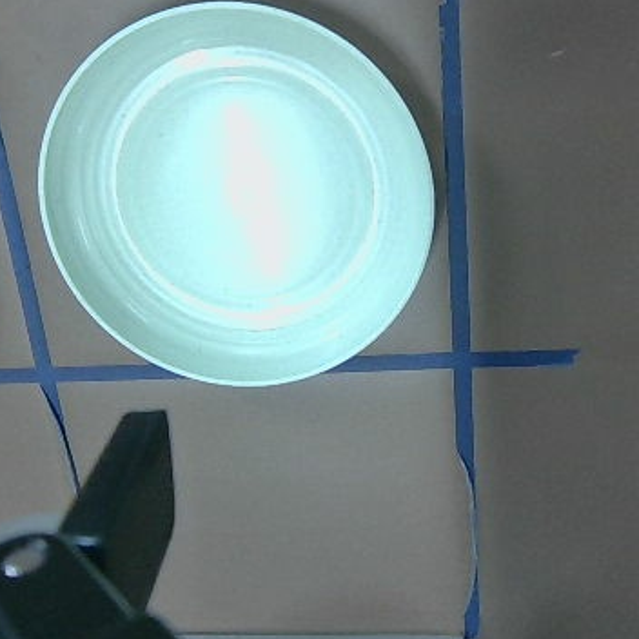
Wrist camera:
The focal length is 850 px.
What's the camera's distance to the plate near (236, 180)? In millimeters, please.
about 432 millimeters
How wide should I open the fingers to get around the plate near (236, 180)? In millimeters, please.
about 195 millimeters
